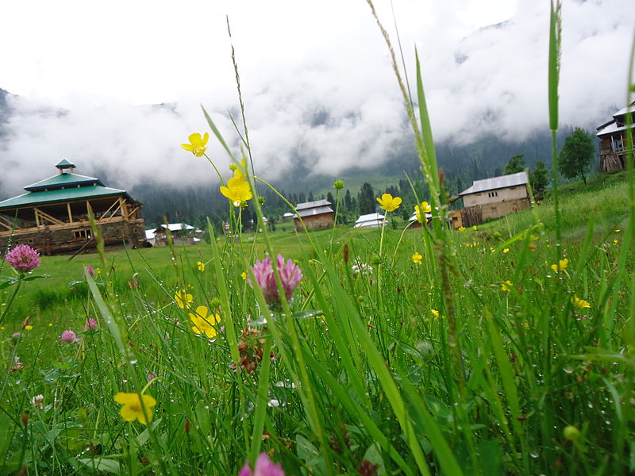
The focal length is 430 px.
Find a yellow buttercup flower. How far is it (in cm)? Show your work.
Pixel: (136, 407)
Edge pixels: (114, 398), (152, 413)
Size in the image = sqrt((152 - 114)^2 + (413 - 398)^2) = 41 px
Actual size: about 2.3 cm
Distance = focal length * actual size / size in the image = 430 * 2.3 / 41 = 24.1 cm
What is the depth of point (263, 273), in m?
0.247
